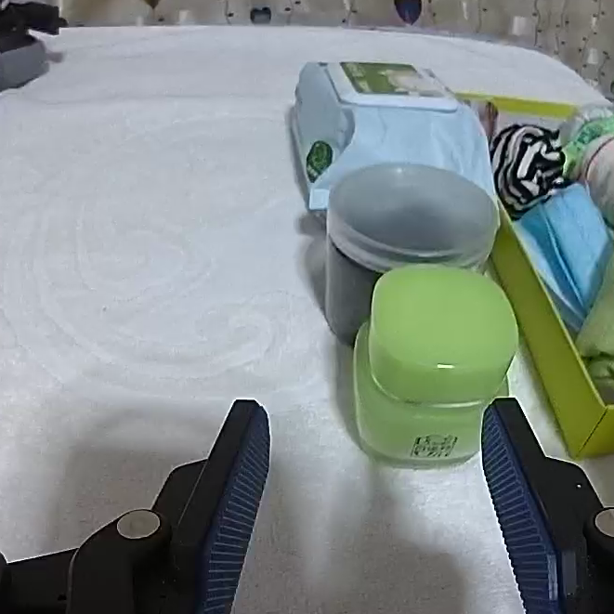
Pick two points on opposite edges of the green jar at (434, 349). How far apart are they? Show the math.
Real size ≈ 6.9 cm
Edges: (406, 463), (455, 268)
Size in pixels = √((455 − 406)² + (463 − 268)²) = 201 px
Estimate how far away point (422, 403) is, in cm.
17.4
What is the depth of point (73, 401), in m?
0.202
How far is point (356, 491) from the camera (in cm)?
19.0
